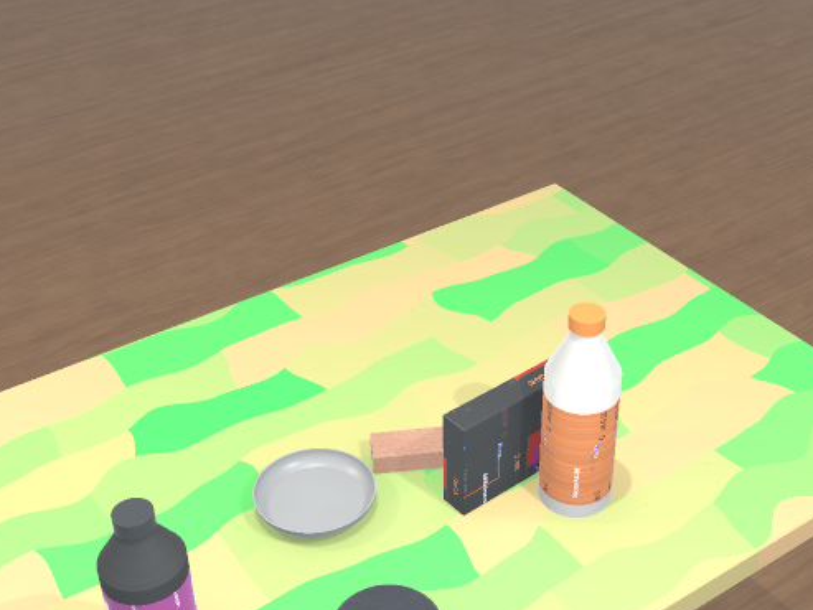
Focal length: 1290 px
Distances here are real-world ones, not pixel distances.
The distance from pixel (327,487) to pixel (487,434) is 16.1 centimetres.
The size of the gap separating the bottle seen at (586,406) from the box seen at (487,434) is 0.7 centimetres.
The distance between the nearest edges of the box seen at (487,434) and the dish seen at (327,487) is 5.9 centimetres.
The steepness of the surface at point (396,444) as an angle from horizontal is 0°.
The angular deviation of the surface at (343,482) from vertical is 89°.
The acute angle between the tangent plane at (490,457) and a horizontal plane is 90°.
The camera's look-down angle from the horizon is 35°.
